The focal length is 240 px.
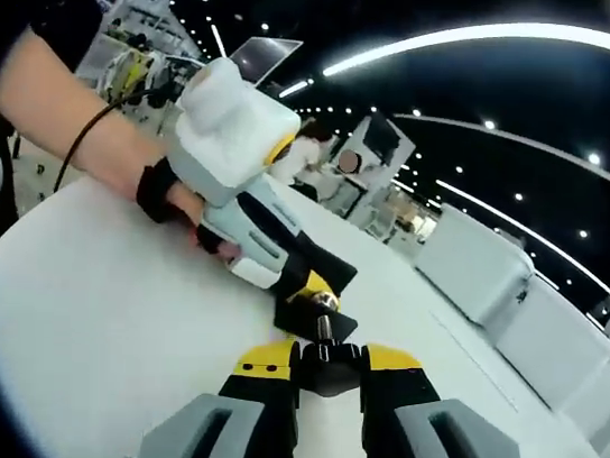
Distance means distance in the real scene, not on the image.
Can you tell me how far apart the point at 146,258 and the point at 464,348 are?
0.50 meters

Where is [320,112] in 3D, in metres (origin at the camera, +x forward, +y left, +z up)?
(4.983, -0.292, 2.667)

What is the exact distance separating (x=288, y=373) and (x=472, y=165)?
5.20 metres

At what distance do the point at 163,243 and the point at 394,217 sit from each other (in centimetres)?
342.9

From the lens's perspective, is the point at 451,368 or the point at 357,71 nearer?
the point at 451,368

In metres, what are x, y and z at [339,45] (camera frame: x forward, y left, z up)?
(3.034, -0.460, 3.044)

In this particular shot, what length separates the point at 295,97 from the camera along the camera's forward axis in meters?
4.84

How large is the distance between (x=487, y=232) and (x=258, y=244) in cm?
76.0

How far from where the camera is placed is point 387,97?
3955 mm

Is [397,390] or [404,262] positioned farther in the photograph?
[404,262]

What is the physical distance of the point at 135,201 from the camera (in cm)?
16.7

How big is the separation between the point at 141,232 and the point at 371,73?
15.017ft

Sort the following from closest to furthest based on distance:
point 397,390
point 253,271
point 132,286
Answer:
point 397,390 < point 132,286 < point 253,271

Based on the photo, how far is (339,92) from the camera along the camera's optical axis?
4.71 meters

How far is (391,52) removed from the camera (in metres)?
2.20

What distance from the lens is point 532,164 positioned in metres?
2.28

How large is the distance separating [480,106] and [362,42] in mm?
1970

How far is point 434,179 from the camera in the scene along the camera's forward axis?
502.1 centimetres

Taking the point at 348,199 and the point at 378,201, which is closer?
the point at 348,199

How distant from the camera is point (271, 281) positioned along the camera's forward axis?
0.522ft

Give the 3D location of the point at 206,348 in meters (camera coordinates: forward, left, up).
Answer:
(0.108, 0.054, -0.063)

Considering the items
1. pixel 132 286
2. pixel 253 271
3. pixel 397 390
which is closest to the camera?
pixel 397 390

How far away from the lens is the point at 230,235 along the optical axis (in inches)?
5.75
